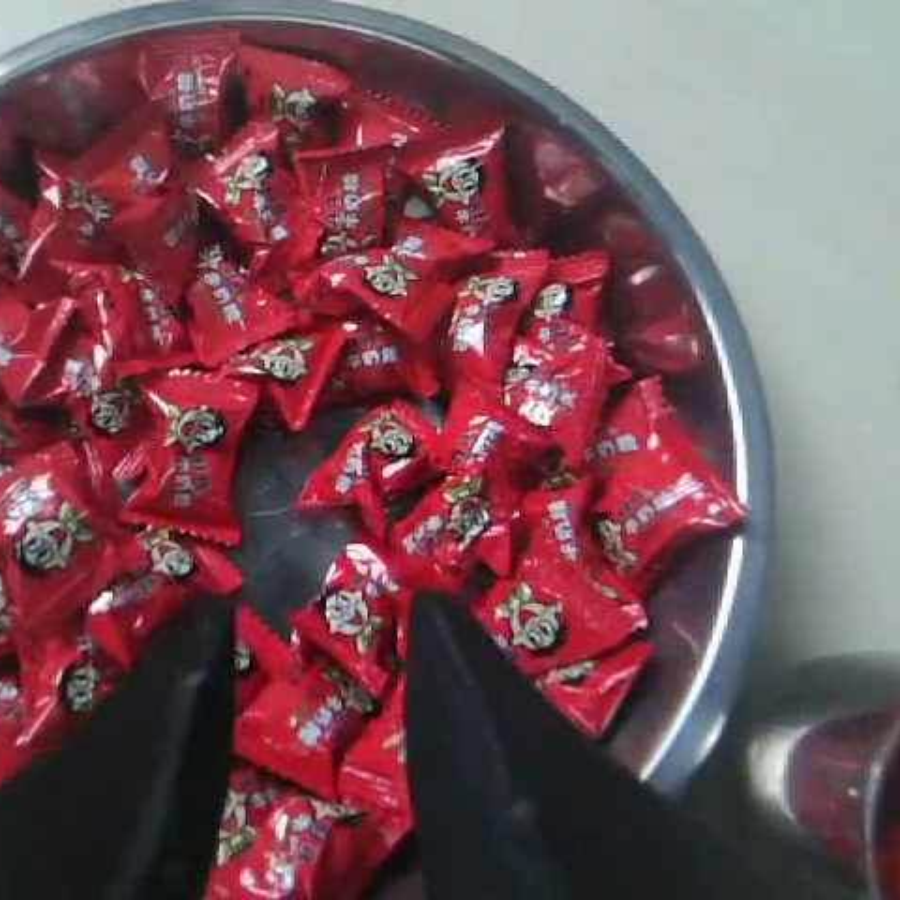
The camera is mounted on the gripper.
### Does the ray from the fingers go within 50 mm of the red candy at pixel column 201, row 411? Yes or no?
Yes.

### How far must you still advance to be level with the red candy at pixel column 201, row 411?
11.1 cm in the pointing direction.

